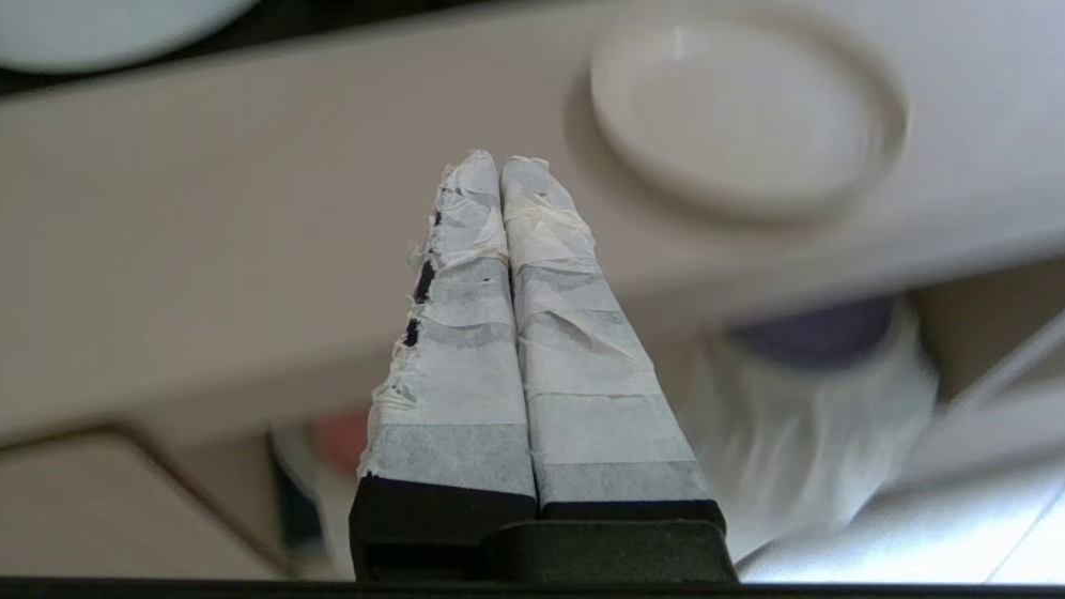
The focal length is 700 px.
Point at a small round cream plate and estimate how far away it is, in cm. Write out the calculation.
Position in the image: (745, 100)
Endpoints: (592, 71), (903, 144)
Size in pixels = √((903 - 592)² + (144 - 71)²) = 319 px
Physical size ≈ 20.8 cm
Depth = focal length · physical size / size in pixels = 700 · 20.8 / 319 = 45.6 cm
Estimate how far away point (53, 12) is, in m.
0.493
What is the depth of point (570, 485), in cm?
7.8
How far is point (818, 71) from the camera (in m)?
0.505
